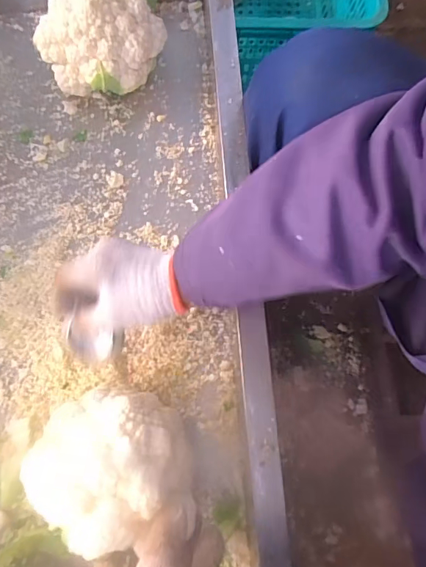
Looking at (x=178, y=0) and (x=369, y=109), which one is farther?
(x=178, y=0)

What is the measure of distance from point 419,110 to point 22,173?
0.453 m

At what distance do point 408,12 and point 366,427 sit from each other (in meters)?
0.940

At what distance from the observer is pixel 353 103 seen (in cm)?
35.9

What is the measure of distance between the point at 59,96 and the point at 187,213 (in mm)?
237

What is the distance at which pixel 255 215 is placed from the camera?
0.373m

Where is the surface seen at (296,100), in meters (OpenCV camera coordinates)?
(0.070, -0.156, 0.373)

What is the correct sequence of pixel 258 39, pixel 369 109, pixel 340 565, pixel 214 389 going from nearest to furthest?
pixel 369 109 < pixel 214 389 < pixel 258 39 < pixel 340 565

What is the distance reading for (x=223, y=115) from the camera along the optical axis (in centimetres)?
51.4

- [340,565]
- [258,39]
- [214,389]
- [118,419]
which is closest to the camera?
[118,419]

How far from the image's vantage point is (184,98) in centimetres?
57.6

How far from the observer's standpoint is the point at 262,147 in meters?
0.423

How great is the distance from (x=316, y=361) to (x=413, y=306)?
17.83 inches

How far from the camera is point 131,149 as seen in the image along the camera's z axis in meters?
0.563

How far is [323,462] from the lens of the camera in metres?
0.833

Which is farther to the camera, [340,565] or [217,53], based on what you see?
[340,565]

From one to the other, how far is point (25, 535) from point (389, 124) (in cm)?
52.5

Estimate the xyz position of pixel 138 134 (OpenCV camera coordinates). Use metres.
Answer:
(-0.099, -0.198, 0.566)

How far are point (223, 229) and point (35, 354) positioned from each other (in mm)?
281

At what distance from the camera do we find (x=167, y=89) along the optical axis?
0.575 m

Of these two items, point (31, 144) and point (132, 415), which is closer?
point (132, 415)

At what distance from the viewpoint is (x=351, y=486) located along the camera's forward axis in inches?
32.75

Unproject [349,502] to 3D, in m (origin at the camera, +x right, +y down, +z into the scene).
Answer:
(0.227, 0.364, 0.828)
